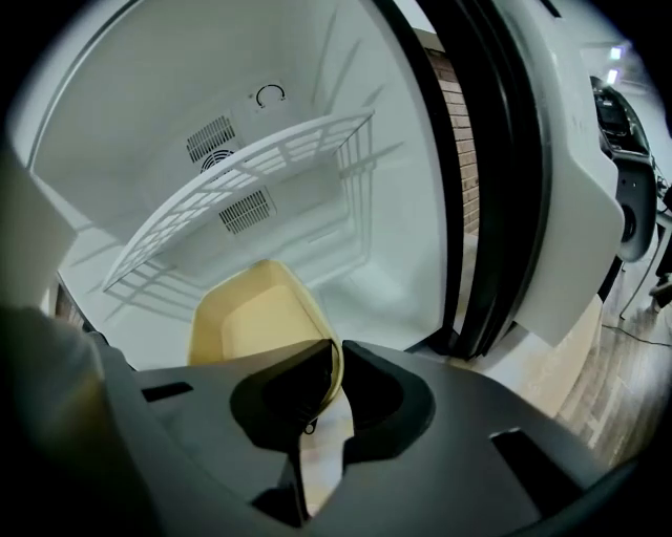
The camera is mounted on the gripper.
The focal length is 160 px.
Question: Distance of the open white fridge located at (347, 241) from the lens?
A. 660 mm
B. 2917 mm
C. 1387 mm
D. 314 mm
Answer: D.

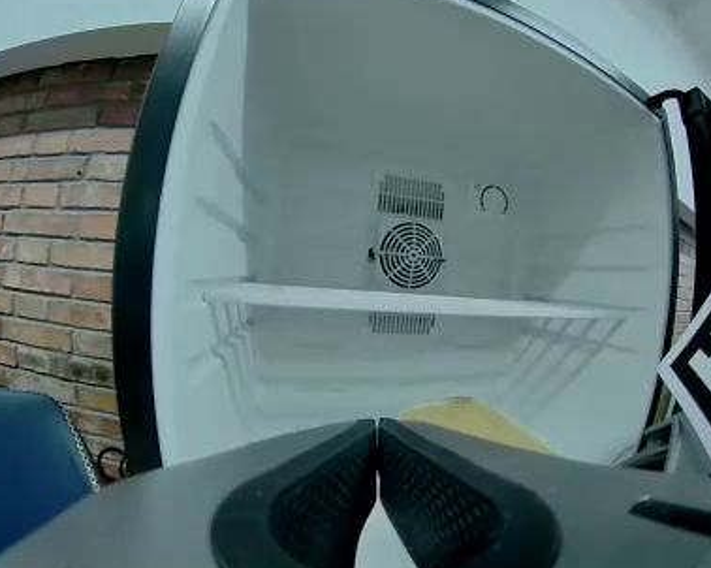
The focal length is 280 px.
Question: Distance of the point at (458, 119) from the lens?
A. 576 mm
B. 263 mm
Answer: B.

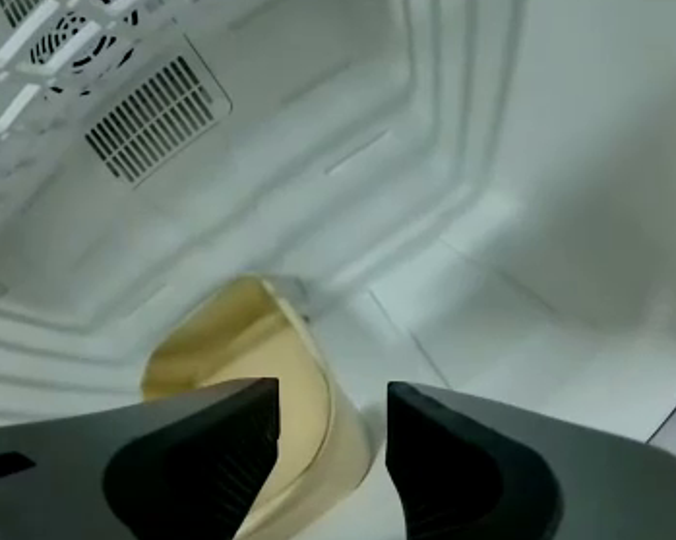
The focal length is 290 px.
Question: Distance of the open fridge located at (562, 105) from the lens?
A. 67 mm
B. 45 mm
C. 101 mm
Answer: C.

